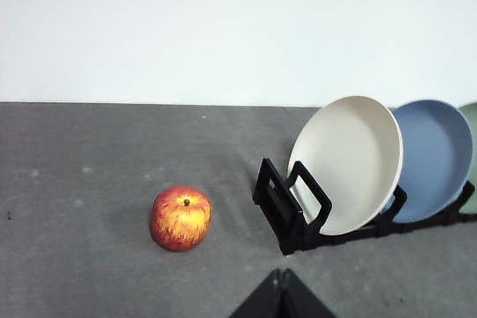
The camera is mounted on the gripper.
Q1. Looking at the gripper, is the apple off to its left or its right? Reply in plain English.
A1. For alignment with the apple, the direction of travel is left.

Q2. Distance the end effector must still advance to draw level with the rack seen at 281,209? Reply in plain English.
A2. The remaining forward travel before the fingers are even with the rack seen at 281,209 is 15.5 inches.

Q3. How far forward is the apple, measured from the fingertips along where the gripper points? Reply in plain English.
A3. Along where the gripper points, the separation between its tips and the apple is 12.4 inches.

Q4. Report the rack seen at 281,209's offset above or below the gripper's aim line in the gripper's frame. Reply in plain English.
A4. The up/down offset of the rack seen at 281,209 from the tool axis, in the gripper's frame, is 5.1 inches down.

